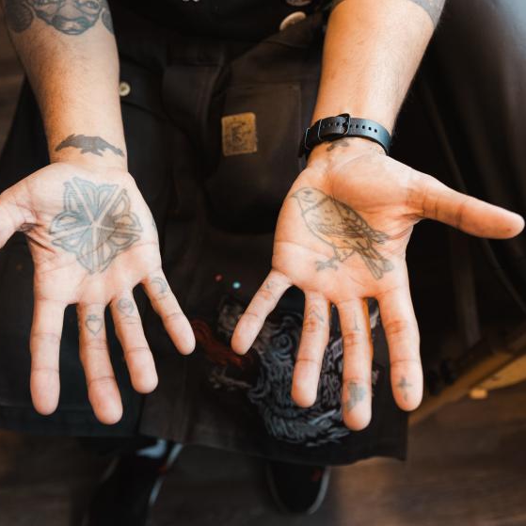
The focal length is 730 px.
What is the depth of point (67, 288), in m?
0.598
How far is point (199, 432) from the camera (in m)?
0.705
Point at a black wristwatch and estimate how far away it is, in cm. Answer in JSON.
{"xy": [345, 131], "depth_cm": 60.8}
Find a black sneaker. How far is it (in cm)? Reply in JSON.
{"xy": [297, 486], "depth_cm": 88.4}
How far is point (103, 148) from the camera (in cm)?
65.6
